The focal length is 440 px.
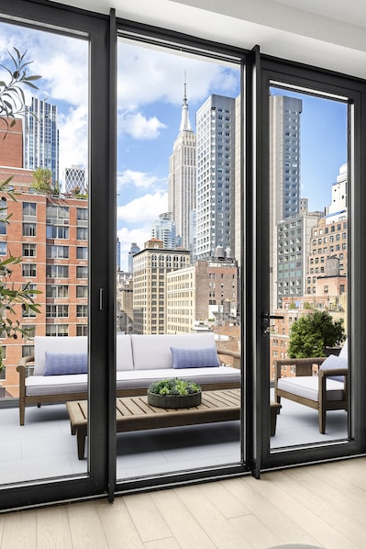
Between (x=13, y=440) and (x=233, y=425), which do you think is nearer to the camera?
(x=13, y=440)

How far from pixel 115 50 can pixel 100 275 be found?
1.28m

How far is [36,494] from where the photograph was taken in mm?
2230

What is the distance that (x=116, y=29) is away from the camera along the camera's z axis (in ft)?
8.42

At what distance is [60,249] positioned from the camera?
2424mm

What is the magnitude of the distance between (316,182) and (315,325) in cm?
103

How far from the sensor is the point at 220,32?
9.08ft

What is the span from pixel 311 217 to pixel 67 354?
1972 millimetres

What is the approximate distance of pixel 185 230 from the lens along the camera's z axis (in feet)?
9.26

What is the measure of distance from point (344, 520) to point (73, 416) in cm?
152

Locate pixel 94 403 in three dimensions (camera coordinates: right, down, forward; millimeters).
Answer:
(-511, 739, 2424)

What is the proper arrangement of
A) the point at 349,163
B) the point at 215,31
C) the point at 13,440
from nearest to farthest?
the point at 13,440 → the point at 215,31 → the point at 349,163

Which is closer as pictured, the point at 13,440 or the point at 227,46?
the point at 13,440

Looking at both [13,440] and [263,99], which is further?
[263,99]

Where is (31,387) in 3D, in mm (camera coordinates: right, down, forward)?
(-864, 647, 2386)

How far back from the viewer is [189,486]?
2.61m

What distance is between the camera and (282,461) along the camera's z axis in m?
2.95

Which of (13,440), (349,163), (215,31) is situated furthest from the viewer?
(349,163)

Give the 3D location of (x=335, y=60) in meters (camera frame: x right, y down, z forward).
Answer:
(1.02, -1.45, 3.15)

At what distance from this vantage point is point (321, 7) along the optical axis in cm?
287

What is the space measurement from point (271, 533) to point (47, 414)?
4.36 ft

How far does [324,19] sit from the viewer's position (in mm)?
2940

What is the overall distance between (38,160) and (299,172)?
5.90 feet
